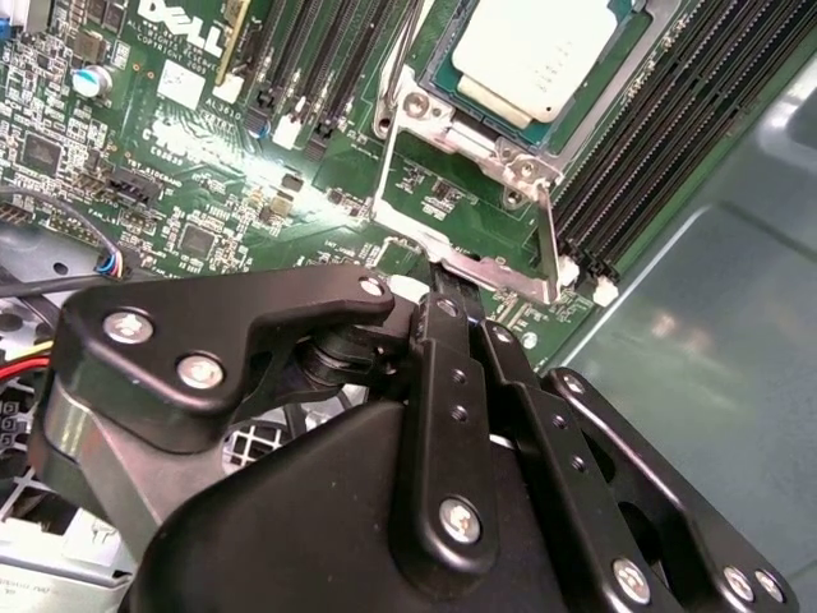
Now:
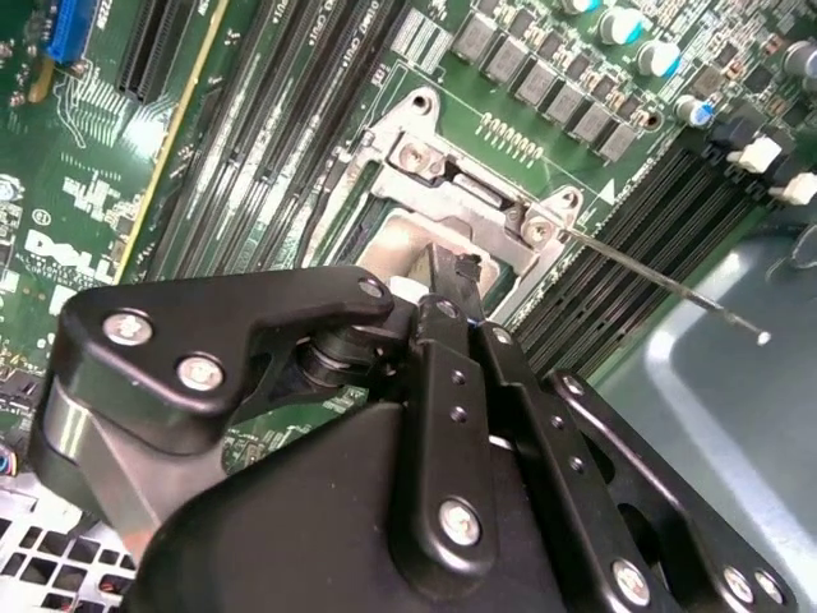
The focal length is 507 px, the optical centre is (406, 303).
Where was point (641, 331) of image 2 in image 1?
[753, 111]
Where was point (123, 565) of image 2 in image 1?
hidden
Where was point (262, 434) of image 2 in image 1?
[359, 248]
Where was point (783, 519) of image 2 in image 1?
out of view
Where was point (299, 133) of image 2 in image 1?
out of view
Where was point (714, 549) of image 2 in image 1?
on the gripper
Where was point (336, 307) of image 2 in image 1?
on the gripper
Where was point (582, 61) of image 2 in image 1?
out of view
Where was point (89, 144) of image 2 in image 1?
out of view
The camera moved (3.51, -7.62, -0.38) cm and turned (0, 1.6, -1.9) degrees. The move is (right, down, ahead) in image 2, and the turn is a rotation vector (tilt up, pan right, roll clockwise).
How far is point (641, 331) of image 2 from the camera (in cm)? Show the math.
Same point in image 1: (753, 111)
Lens distortion: small
With the camera's turn undone = (753, 111) rotated by (0, -1.6, 1.9) degrees = (739, 126)
Shift in y = 126 - 331 = -205 px
Pixels from centre = 126 - 303 = -177 px
Depth = (focal length · move down - pixels from centre · move ahead) / shift = (507 · (-7.62) - (-177) · (-0.38)) / (-205) = (-3863.34 - 67.26) / (-205) = -3930.6 / (-205) = 19.2 cm
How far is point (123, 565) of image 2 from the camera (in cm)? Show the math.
Same point in image 1: hidden, so can't triangulate
Estimated depth ≈ 24.3 cm
